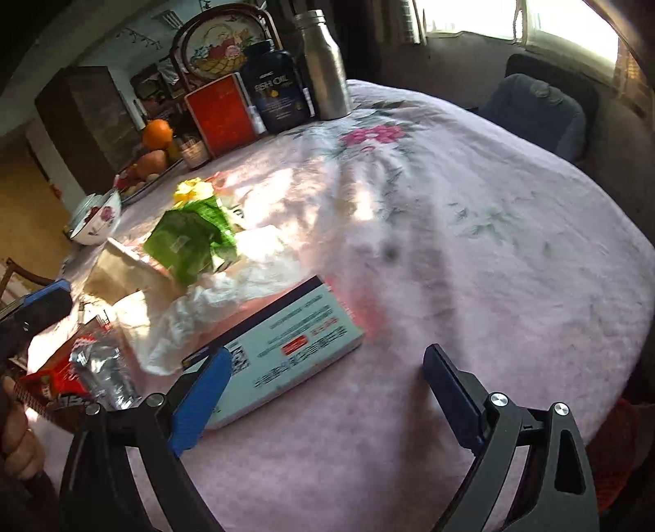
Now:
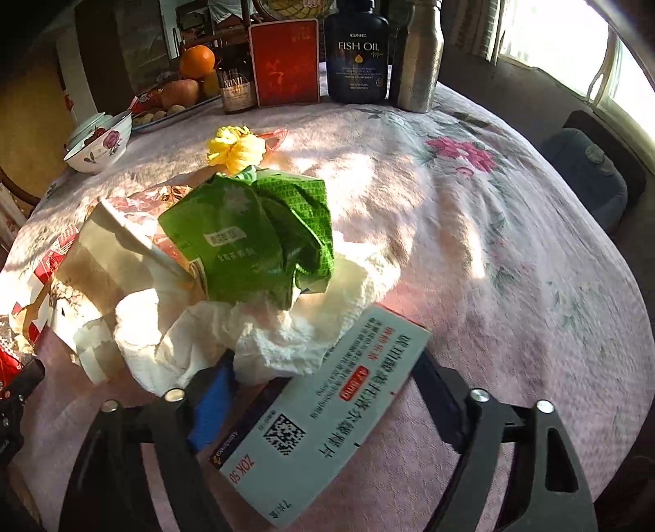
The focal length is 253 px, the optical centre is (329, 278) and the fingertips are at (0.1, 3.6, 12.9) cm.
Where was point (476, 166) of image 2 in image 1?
[383, 141]
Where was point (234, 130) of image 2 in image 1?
[189, 182]
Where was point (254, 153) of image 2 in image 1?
[204, 194]
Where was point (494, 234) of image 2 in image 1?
[389, 186]
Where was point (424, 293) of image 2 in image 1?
[319, 244]
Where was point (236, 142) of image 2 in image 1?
[191, 190]
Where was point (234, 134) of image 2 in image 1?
[189, 184]
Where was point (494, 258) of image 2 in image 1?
[388, 203]
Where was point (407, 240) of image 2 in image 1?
[310, 215]
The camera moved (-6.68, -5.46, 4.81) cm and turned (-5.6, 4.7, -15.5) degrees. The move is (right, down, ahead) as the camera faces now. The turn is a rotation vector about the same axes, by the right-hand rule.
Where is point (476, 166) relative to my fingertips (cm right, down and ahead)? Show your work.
In image 1: (383, 141)
Lens distortion: too large to triangulate
Depth by eye ~ 21.4 cm
Right of the camera ~ 15.6 cm
Down from the camera ~ -11.8 cm
From the fingertips = (right, down, depth) - fingertips = (15.6, -11.8, 21.4) - (0.1, 3.6, 12.9) = (15.5, -15.4, 8.5) cm
Between the fingers? no
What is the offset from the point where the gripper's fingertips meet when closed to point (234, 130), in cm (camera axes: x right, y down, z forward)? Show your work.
In image 1: (189, 182)
Lens distortion: too large to triangulate
Depth by eye ~ 17.9 cm
Right of the camera ~ -8.1 cm
Down from the camera ~ -12.8 cm
From the fingertips = (right, down, depth) - fingertips = (-8.1, -12.8, 17.9) - (0.1, 3.6, 12.9) = (-8.2, -16.4, 5.0) cm
Between the fingers? no
